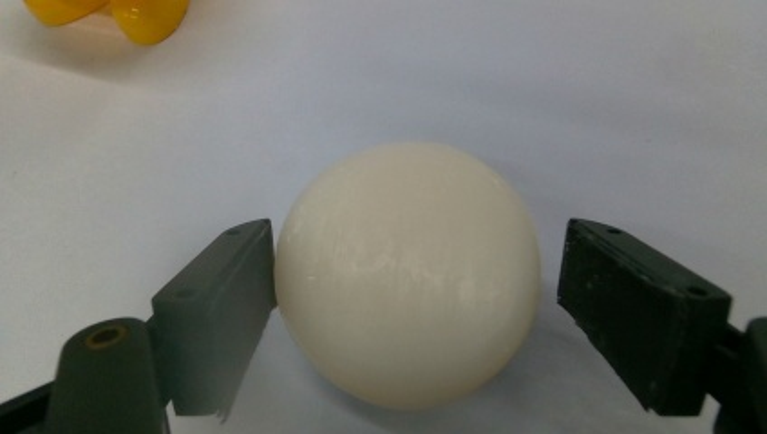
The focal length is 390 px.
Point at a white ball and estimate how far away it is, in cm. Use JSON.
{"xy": [407, 268], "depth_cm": 7.3}
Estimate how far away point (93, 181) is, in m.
0.160
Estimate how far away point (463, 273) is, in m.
0.072
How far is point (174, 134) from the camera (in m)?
0.165
